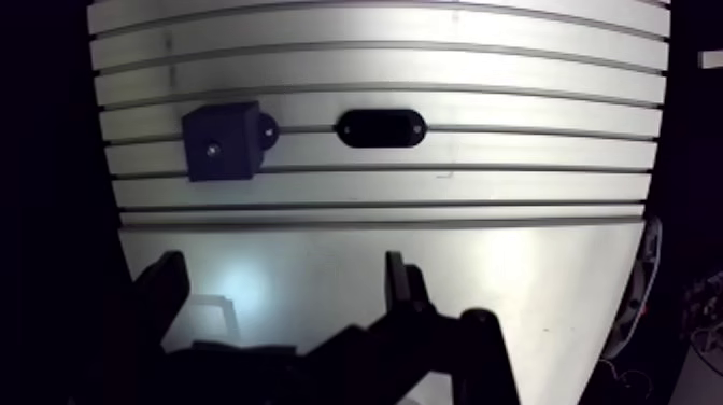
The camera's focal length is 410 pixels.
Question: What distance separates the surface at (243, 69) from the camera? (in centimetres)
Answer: 45.5 cm, roughly.

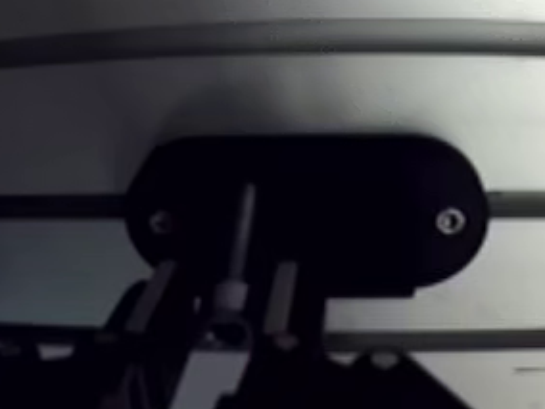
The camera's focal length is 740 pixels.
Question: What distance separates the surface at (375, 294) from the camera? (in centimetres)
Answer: 20.8 cm, roughly.

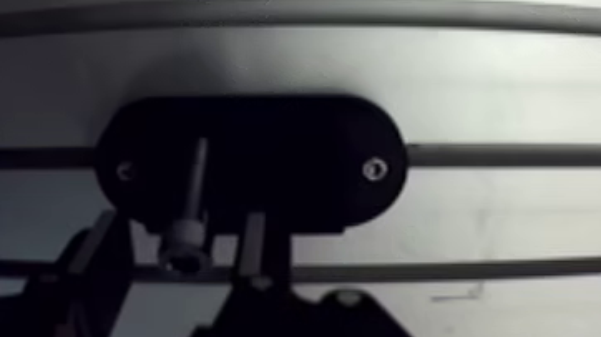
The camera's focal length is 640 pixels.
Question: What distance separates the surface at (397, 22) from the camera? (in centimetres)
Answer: 19.8 cm, roughly.

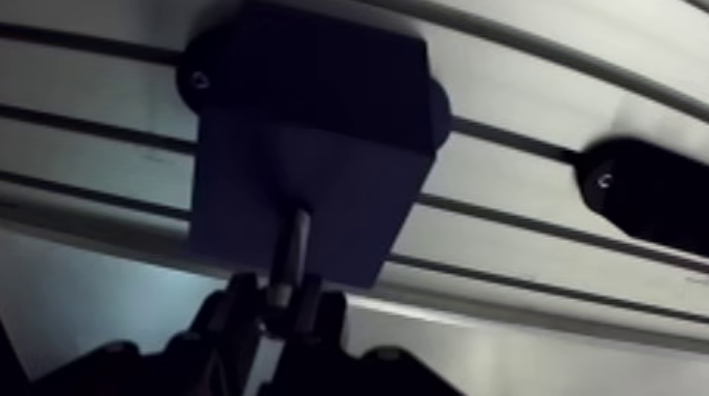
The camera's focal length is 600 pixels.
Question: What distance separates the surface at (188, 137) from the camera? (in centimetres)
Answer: 27.6 cm, roughly.

